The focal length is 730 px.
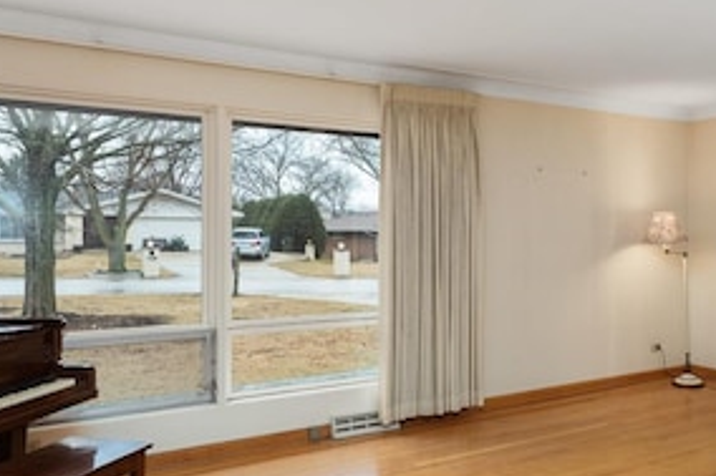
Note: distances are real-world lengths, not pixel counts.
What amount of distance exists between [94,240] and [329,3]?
6.41 feet

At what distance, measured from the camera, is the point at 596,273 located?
5869 millimetres

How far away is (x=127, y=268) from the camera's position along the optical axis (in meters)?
4.65

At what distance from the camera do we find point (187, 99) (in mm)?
4684

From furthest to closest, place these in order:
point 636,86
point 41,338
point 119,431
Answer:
point 636,86, point 119,431, point 41,338

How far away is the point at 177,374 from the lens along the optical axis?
4723 mm

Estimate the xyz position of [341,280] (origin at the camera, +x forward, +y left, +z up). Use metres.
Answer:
(5.21, 0.07, -0.30)

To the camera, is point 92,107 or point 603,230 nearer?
point 92,107

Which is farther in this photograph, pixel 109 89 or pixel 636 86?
pixel 636 86

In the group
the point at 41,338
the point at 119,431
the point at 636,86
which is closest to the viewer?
the point at 41,338

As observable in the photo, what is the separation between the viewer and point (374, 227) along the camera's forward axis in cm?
528

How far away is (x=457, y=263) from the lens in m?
5.20

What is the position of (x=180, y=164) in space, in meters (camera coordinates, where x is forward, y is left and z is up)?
(4.77, 1.02, 0.45)

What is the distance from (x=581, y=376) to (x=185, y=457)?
309 centimetres

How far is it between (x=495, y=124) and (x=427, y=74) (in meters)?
0.67

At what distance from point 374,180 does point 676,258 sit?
304 cm

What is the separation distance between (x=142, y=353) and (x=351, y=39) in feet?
7.34

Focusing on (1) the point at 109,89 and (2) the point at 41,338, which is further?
(1) the point at 109,89

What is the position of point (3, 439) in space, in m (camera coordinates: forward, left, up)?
(3.75, 1.56, -0.93)

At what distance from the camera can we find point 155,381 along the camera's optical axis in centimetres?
467

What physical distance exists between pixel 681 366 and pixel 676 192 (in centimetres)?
162

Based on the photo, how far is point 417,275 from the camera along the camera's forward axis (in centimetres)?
509

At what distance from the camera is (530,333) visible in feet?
18.4
